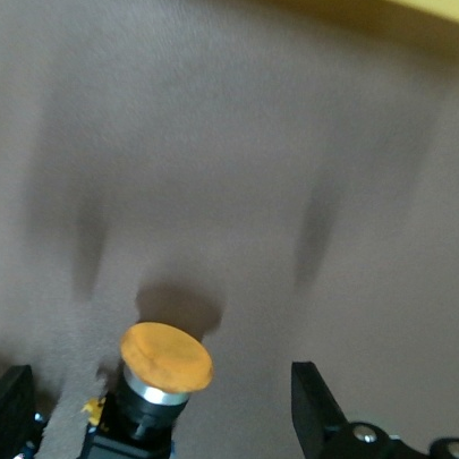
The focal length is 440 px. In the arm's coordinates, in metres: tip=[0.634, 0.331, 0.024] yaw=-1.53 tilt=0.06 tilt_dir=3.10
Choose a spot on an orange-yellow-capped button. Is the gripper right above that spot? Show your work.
Orange-yellow-capped button: pixel (164, 359)
Going straight down, the gripper lands at: (163, 371)
Error right in the image ≈ 0.001 m
Error up in the image ≈ 0.004 m
Image right, in the arm's axes = (cos(yaw), sin(yaw)) = (cos(-1.53), sin(-1.53)) = (0.041, -0.999)
Image up, in the arm's axes = (-sin(yaw), cos(yaw)) = (0.999, 0.041)
Move = error right * image right + error up * image up = 0.001 * (0.041, -0.999) + 0.004 * (0.999, 0.041) = (0.004, -0.001) m
Goal = tip + move = (0.634, 0.331) + (0.004, -0.001) = (0.638, 0.330) m
Distance to move = sqrt(0.004^2 + (-0.001)^2) = 0.004 m
Lined up (within 0.02 m)? 0.004 < 0.02, so yes
